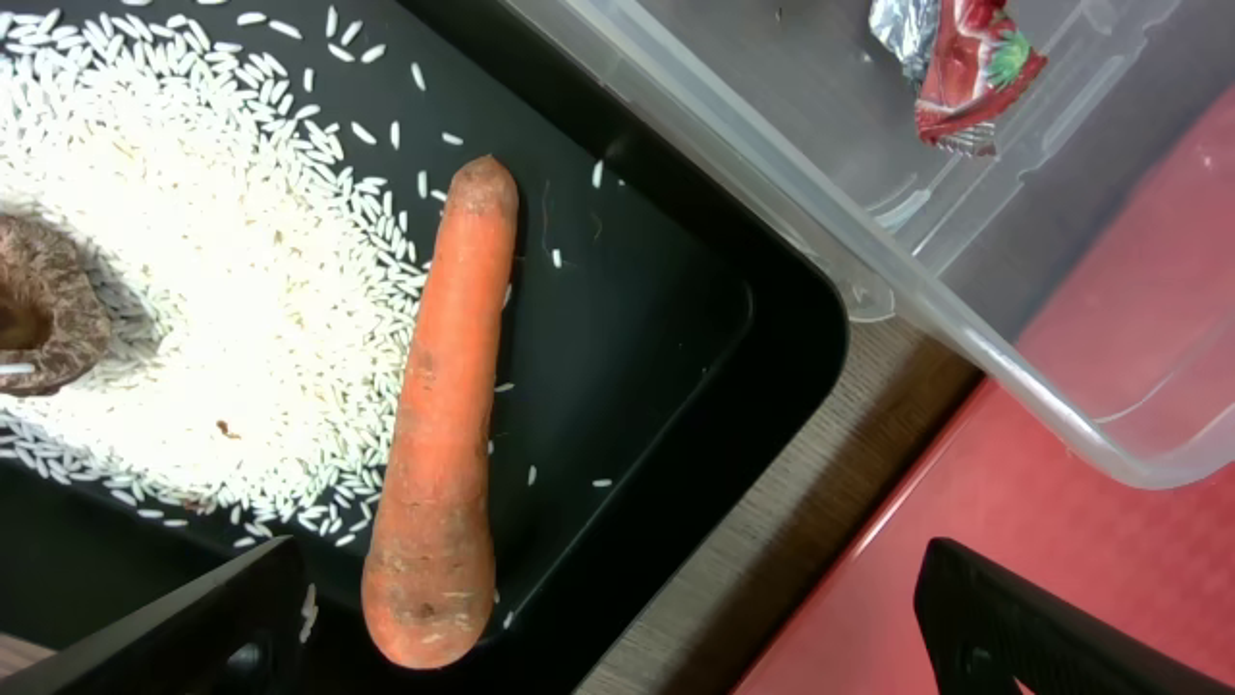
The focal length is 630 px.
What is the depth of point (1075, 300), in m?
0.215
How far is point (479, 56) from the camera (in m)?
0.158
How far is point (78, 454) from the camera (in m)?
0.175
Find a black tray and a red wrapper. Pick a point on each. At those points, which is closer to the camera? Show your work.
Black tray: at (676, 338), depth ≈ 19.7 cm
Red wrapper: at (988, 64), depth ≈ 15.7 cm
Depths: 15.7 < 19.7
Closer: red wrapper
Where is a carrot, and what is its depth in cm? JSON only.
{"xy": [427, 585], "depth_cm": 17.0}
